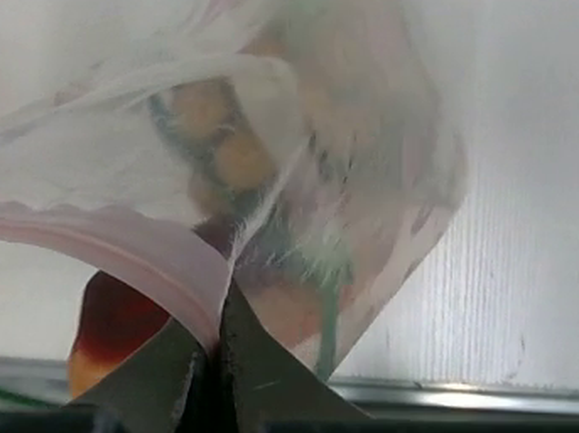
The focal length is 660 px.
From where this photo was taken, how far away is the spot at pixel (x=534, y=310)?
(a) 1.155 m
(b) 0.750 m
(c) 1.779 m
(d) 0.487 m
d
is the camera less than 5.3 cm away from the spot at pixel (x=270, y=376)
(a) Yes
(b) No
b
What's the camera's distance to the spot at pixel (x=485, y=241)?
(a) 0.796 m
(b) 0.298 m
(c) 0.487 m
c
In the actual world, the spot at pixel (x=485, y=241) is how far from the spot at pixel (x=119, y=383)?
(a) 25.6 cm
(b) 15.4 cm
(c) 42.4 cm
c
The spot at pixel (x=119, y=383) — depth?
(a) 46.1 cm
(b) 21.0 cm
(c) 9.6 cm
c
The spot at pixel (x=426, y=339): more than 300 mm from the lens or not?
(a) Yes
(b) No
a
